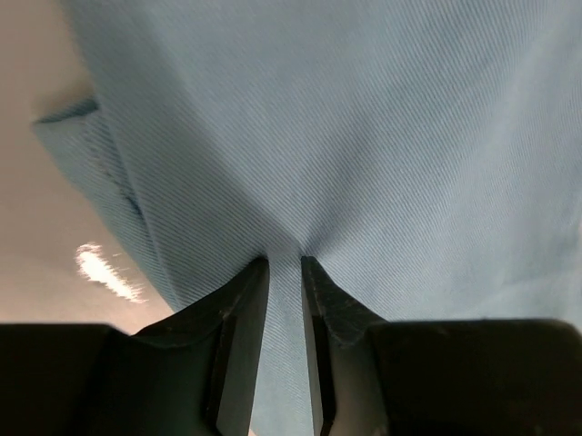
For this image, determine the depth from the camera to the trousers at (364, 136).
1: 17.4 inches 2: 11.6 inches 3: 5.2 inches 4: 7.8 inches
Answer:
3
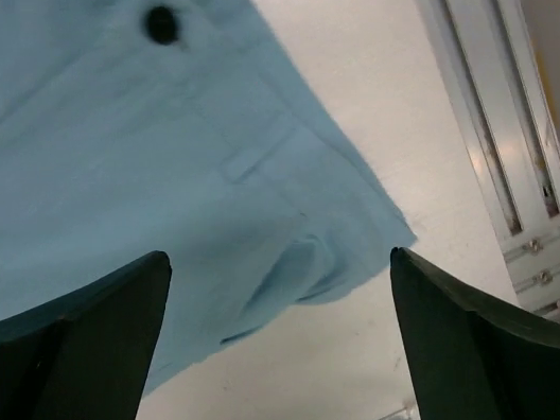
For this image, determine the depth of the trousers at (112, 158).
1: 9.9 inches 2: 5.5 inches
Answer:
1
